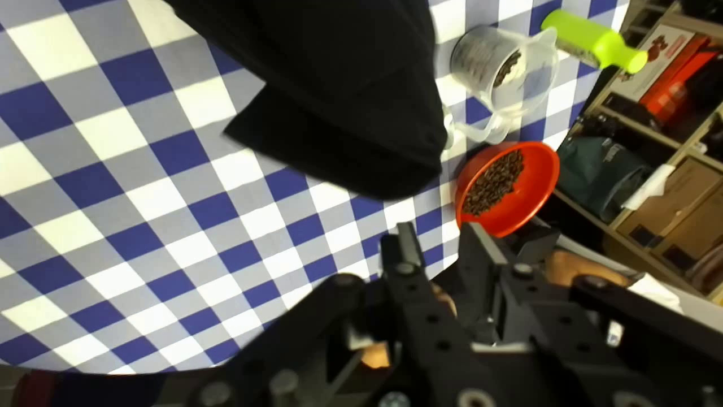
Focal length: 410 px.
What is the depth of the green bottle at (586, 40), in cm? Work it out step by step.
True size: about 13.4 cm
Edges: (542, 23), (644, 64)
Size in the image = sqrt((644 - 542)^2 + (64 - 23)^2) = 110 px
Distance from the camera = focal length * true size / size in the image = 410 * 13.4 / 110 = 49.9 cm
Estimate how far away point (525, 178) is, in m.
0.669
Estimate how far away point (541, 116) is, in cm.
63.0
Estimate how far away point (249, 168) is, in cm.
48.4
